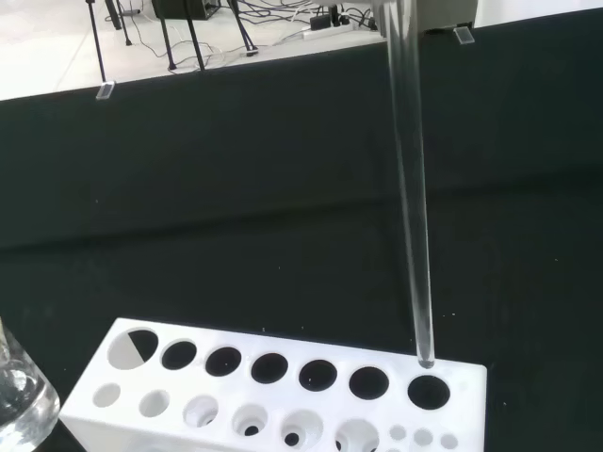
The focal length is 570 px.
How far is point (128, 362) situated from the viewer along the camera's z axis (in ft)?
1.221

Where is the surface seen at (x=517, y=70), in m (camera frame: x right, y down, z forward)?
(0.260, -0.192, 0.707)

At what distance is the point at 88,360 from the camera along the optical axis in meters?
0.463

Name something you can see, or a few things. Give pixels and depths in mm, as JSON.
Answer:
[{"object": "cloth", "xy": [283, 254], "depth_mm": 523}]

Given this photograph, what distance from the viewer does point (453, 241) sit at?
0.508 m

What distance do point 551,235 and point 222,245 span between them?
0.293 m

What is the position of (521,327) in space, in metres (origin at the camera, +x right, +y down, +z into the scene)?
(0.162, 0.075, 0.433)

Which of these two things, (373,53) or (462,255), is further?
(373,53)

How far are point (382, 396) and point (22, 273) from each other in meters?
0.397

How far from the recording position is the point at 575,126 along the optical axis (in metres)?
0.608

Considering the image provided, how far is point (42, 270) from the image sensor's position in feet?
1.803

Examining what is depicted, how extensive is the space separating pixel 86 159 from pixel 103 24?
2535mm

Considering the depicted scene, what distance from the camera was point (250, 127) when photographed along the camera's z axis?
69.0 cm

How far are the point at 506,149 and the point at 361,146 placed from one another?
15.0 centimetres

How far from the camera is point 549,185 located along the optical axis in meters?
0.544

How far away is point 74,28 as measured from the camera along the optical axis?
2909mm

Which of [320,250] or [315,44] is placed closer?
[320,250]

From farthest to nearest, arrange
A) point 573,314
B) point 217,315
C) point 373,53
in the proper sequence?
point 373,53 > point 217,315 > point 573,314
